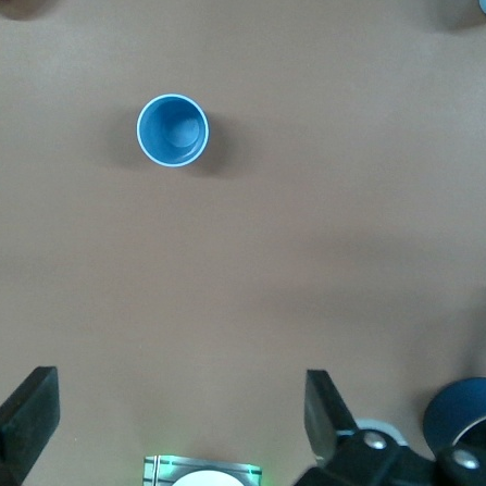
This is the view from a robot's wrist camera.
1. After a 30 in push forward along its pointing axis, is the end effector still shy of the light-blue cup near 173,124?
nope
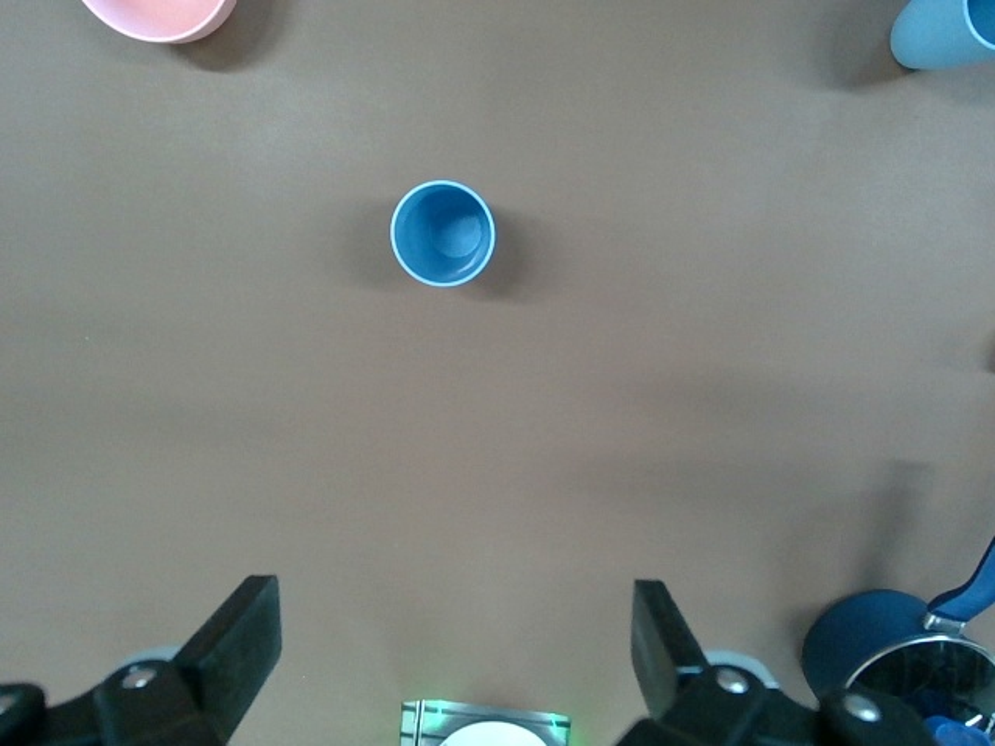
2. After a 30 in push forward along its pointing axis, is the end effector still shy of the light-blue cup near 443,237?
nope
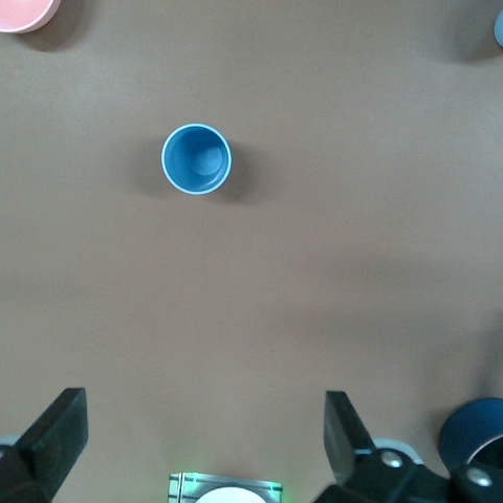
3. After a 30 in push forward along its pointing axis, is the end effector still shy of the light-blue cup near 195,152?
nope
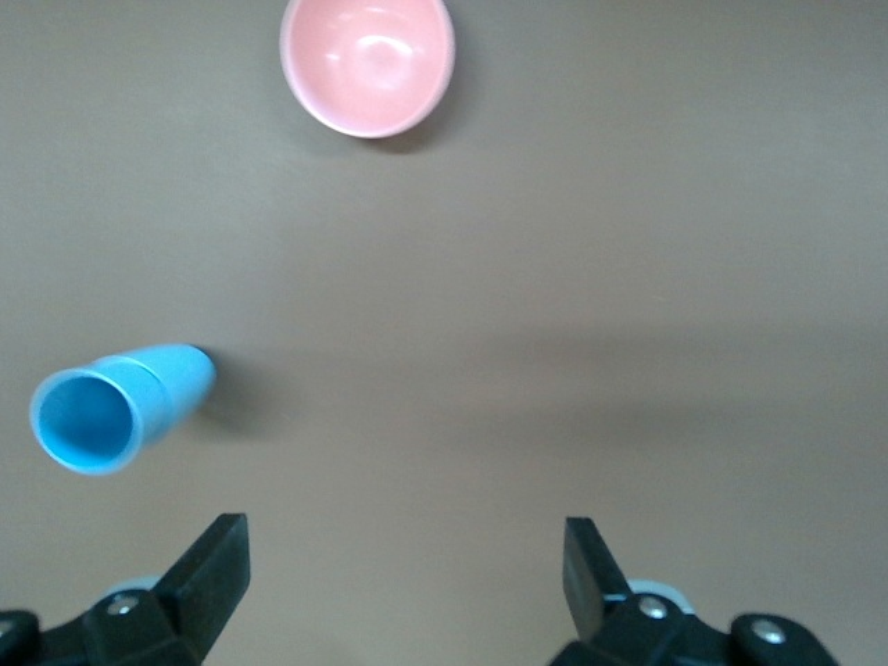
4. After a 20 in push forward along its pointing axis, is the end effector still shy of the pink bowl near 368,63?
nope
